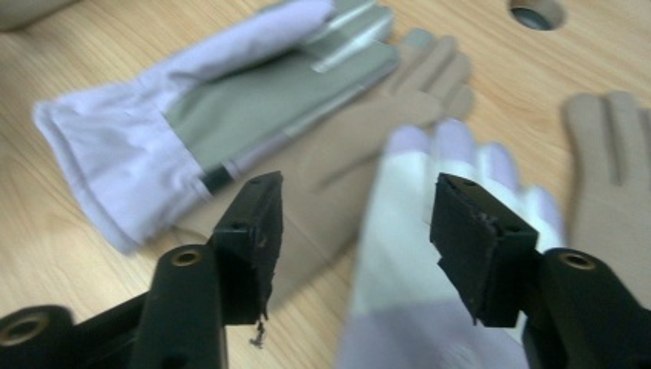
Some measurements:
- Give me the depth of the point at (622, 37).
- Approximately 280 mm.
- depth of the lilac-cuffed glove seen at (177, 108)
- Roughly 204 mm from the viewpoint.
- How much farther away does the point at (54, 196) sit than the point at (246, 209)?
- My estimate is 134 mm.
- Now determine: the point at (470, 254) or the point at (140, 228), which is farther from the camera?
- My answer is the point at (140, 228).
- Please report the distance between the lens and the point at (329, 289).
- Its depth is about 194 mm.
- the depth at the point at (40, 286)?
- About 191 mm.
